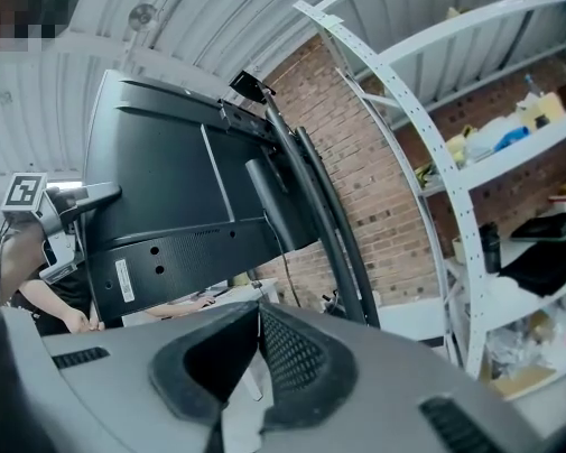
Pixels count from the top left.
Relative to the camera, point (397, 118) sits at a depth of 77 centimetres.
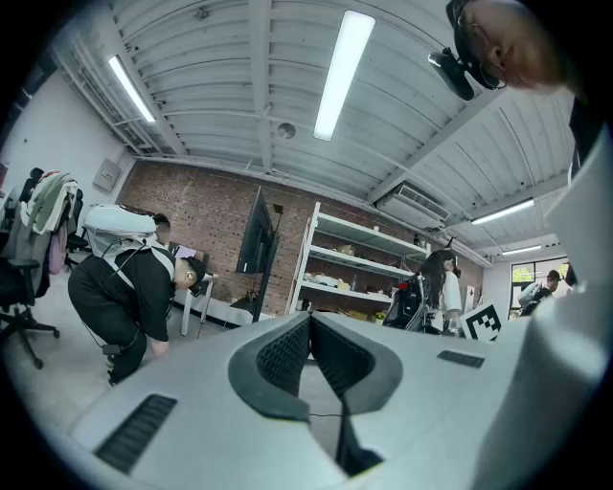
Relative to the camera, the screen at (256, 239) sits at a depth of 122 centimetres.
